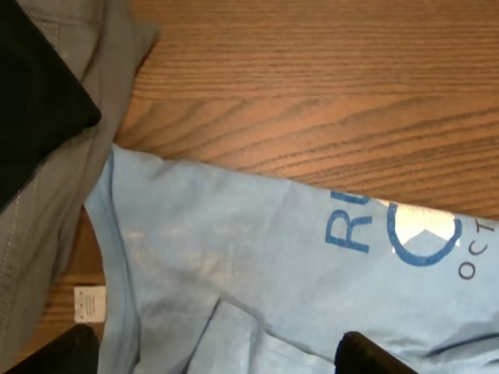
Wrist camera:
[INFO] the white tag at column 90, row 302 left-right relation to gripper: left
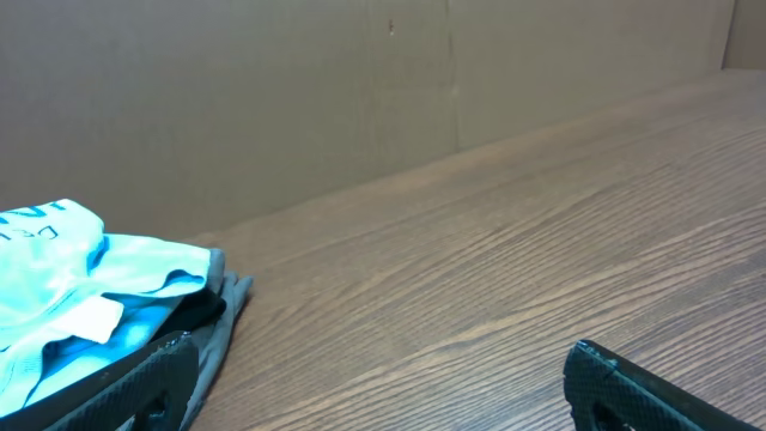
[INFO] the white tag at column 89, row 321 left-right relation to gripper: left
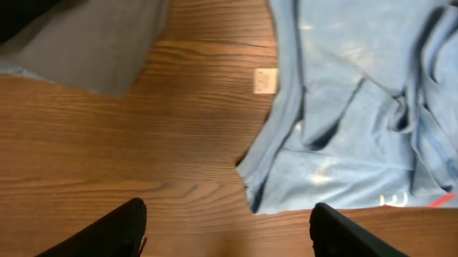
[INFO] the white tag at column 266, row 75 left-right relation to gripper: right
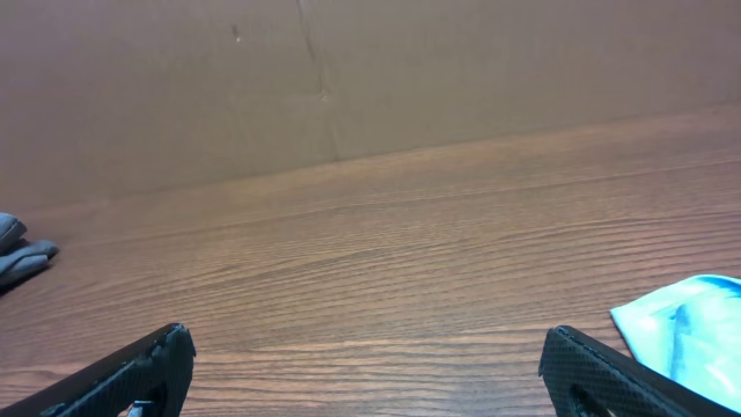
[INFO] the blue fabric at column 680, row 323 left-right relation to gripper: right
